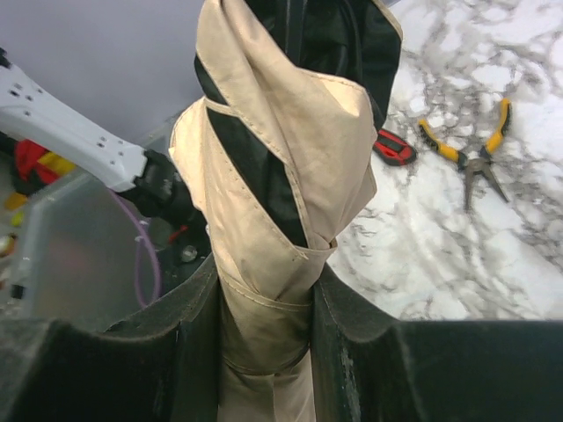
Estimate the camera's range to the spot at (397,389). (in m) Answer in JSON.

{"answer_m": 0.042}

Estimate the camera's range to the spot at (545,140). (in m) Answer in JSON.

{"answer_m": 0.414}

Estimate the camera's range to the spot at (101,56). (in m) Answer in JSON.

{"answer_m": 0.659}

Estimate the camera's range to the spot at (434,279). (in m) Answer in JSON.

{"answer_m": 0.403}

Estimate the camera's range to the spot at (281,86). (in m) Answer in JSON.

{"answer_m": 0.083}

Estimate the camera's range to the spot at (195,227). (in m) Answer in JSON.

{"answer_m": 0.604}

